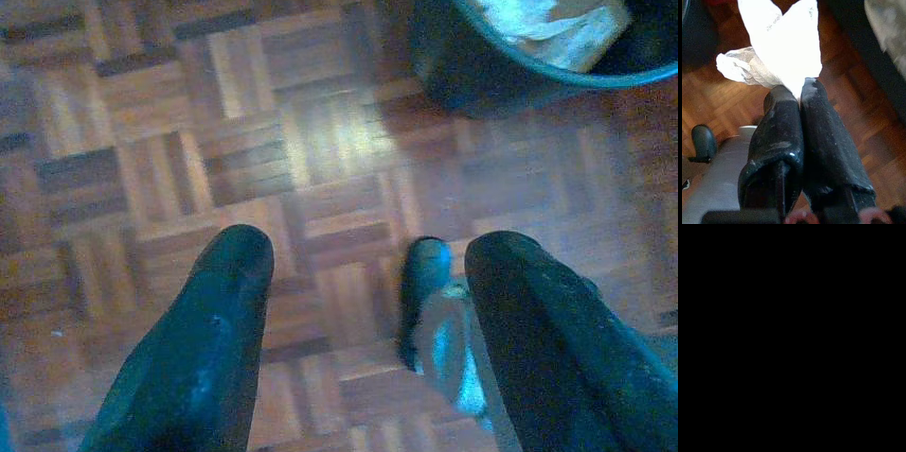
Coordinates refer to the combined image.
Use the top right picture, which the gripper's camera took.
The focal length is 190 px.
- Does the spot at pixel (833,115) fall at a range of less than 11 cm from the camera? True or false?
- True.
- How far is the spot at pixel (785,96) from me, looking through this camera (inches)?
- Approximately 2.7 in.
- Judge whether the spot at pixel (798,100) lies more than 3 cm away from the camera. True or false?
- True.
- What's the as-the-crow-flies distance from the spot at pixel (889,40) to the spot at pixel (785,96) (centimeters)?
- Around 52.7 cm.
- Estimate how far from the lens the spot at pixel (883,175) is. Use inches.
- Depth: 30.3 in.
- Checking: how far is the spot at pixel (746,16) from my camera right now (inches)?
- 3.0 in from the camera.
